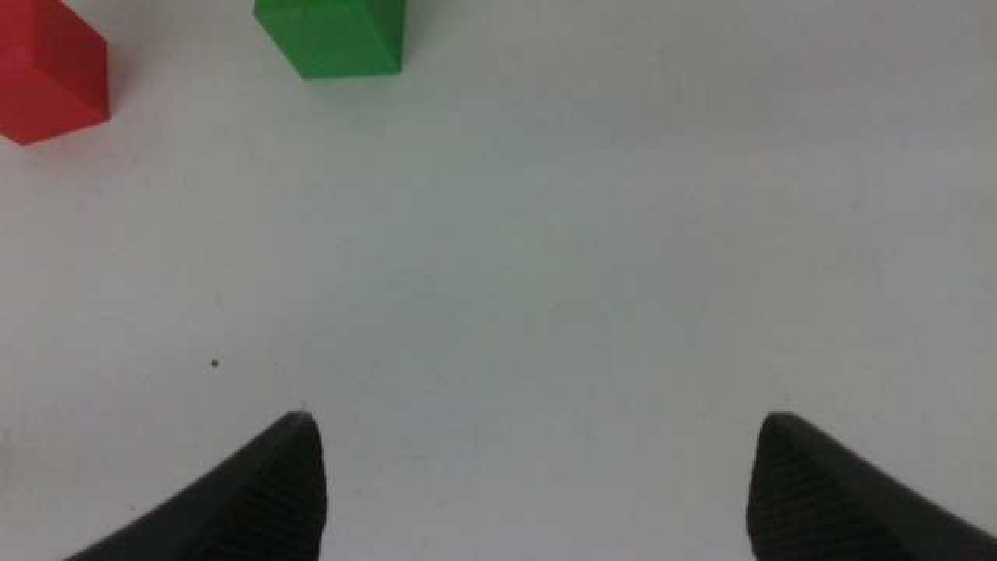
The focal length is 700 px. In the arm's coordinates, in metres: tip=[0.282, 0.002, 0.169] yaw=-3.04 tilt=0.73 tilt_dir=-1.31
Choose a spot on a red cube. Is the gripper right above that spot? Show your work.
Red cube: at (50, 70)
Where the gripper would land: (575, 522)
Gap right in the picture ≈ -0.234 m
Gap up in the picture ≈ 0.200 m
Picture right, in the arm's axes = (cos(yaw), sin(yaw)) = (cos(-3.04), sin(-3.04)) = (-0.995, -0.101)
Picture up, in the arm's axes = (-sin(yaw), cos(yaw)) = (0.101, -0.995)
Move = gap right × picture right + gap up × picture up = -0.234 × (-0.995, -0.101) + 0.200 × (0.101, -0.995) = (0.253, -0.175) m
Goal = tip + move = (0.282, 0.002) + (0.253, -0.175) = (0.535, -0.173) m
Length of the move = √(0.253² + (-0.175)²) = 0.308 m
Lined up (within 0.02 m)? 0.308 ≥ 0.02, so no
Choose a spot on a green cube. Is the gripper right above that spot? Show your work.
Green cube: at (331, 36)
Where the gripper would land: (575, 522)
Gap right in the picture ≈ -0.099 m
Gap up in the picture ≈ 0.208 m
Picture right, in the arm's axes = (cos(yaw), sin(yaw)) = (cos(-3.04), sin(-3.04)) = (-0.995, -0.101)
Picture up, in the arm's axes = (-sin(yaw), cos(yaw)) = (0.101, -0.995)
Move = gap right × picture right + gap up × picture up = -0.099 × (-0.995, -0.101) + 0.208 × (0.101, -0.995) = (0.120, -0.197) m
Goal = tip + move = (0.282, 0.002) + (0.120, -0.197) = (0.402, -0.195) m
Length of the move = √(0.120² + (-0.197)²) = 0.231 m
Lined up (within 0.02 m)? 0.231 ≥ 0.02, so no
